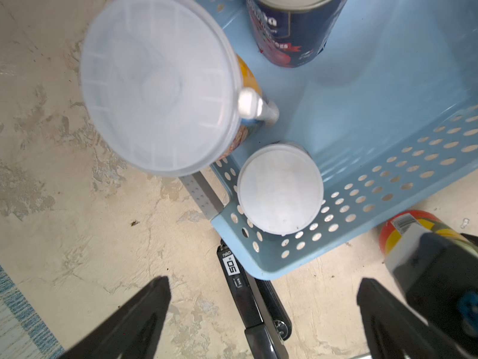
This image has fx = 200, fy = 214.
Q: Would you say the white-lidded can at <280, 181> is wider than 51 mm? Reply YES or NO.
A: YES.
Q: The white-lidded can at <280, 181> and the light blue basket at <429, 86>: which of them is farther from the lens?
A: light blue basket
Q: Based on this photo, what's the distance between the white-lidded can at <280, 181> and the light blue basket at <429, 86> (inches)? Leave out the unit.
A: 7
